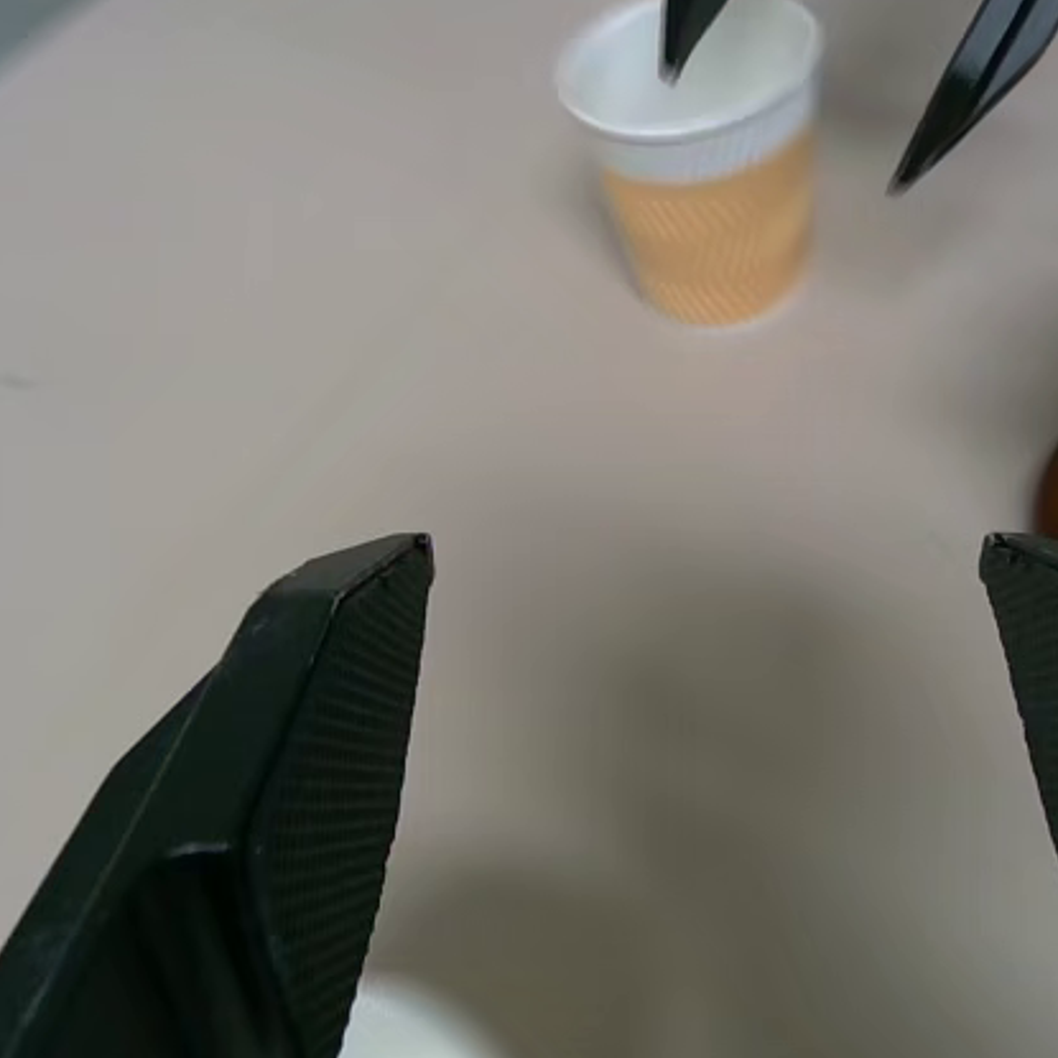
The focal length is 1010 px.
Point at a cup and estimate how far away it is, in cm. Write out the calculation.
Location: (704, 154)
Edges: (597, 160), (811, 160)
Apparent size = 811 − 597 = 214 px
Actual size ≈ 6.1 cm
Depth = focal length × actual size ÷ apparent size = 1010 × 6.1 ÷ 214 = 28.8 cm
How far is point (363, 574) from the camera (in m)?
0.08
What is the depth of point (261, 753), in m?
0.06
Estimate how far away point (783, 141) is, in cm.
27.4
